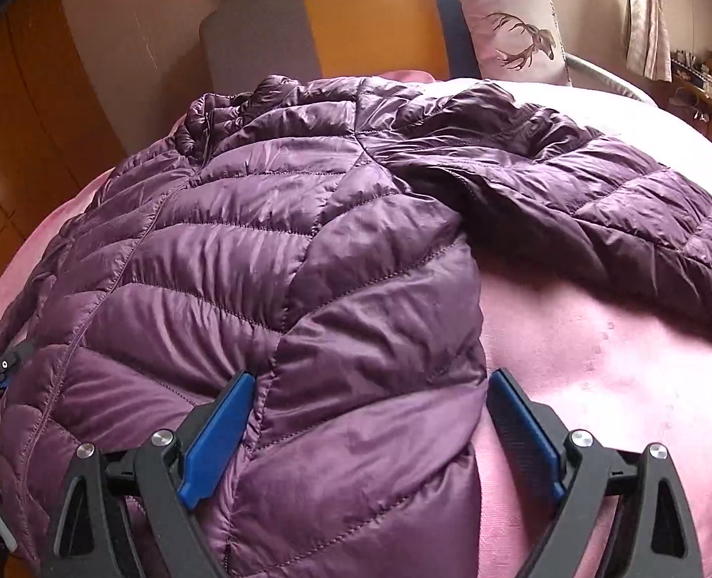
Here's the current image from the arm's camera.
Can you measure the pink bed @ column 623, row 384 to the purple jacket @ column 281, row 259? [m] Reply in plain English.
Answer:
Straight-line distance, the pink bed @ column 623, row 384 to the purple jacket @ column 281, row 259: 0.149 m.
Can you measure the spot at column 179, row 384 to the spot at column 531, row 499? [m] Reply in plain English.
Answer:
Straight-line distance, the spot at column 179, row 384 to the spot at column 531, row 499: 0.138 m.
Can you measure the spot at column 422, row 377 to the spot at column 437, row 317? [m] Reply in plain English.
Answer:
Straight-line distance, the spot at column 422, row 377 to the spot at column 437, row 317: 0.021 m.
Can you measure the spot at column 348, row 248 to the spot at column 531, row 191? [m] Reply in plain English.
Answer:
Straight-line distance, the spot at column 348, row 248 to the spot at column 531, row 191: 0.092 m.
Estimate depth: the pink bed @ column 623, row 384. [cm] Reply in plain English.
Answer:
The depth of the pink bed @ column 623, row 384 is 8.0 cm.
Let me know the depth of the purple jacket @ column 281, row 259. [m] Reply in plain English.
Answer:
The depth of the purple jacket @ column 281, row 259 is 0.130 m.
